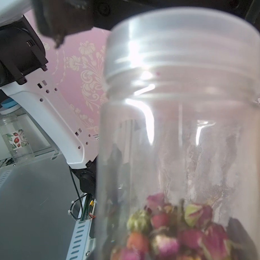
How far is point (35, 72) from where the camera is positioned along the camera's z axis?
37.8 cm

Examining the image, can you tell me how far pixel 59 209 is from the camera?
0.602 metres

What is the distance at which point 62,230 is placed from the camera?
54.2cm

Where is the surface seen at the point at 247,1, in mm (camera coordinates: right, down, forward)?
(70, -72, 98)

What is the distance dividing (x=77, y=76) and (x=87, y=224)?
1.472ft

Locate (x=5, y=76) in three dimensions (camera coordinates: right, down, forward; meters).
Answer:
(-0.184, -0.078, 0.344)

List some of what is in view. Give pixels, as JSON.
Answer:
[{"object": "clear jar", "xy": [182, 132]}]

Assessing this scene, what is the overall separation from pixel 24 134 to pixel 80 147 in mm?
526

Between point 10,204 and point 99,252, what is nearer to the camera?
point 99,252

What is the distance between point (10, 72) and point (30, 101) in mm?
51

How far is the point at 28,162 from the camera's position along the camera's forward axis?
0.871m

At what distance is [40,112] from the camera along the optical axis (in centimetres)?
39.1

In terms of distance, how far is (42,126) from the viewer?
41.0 centimetres

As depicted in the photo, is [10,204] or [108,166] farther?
[10,204]

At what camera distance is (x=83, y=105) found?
776 millimetres

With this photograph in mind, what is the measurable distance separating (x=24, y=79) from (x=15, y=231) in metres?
0.430

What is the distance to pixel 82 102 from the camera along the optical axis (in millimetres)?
773

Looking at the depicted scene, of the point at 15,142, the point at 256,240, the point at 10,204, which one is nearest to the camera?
the point at 256,240
